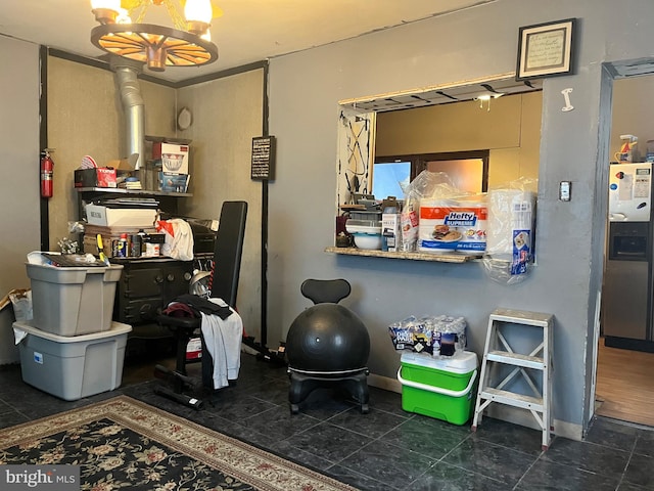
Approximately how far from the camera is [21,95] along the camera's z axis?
397cm

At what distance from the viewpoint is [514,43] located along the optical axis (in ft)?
9.95

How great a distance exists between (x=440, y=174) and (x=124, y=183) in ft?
8.76

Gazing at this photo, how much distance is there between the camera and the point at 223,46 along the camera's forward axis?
13.3 feet

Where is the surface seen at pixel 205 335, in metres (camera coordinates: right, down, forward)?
(-0.79, 0.58, 3.28)

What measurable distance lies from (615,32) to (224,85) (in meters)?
3.25

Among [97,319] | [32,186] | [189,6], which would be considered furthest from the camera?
[32,186]

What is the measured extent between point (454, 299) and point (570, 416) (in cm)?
95

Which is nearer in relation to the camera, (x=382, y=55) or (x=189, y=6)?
(x=189, y=6)

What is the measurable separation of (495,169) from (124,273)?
460cm

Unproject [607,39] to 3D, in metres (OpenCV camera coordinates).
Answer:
(1.54, -1.13, 2.75)

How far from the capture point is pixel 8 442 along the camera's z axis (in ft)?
8.55

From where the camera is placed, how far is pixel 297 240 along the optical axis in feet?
13.7

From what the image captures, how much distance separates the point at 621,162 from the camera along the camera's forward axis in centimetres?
525

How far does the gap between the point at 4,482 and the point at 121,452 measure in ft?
1.70

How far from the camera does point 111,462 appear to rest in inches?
96.7

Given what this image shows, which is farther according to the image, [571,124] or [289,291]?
[289,291]

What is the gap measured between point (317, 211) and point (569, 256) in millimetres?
1891

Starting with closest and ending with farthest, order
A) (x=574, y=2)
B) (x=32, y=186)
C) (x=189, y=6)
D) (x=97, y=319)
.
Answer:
(x=189, y=6) < (x=574, y=2) < (x=97, y=319) < (x=32, y=186)

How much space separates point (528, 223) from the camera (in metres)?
2.96

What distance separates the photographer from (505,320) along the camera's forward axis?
2908mm

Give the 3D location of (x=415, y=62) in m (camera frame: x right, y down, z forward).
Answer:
(0.61, -1.25, 3.45)

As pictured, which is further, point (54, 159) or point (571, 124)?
point (54, 159)
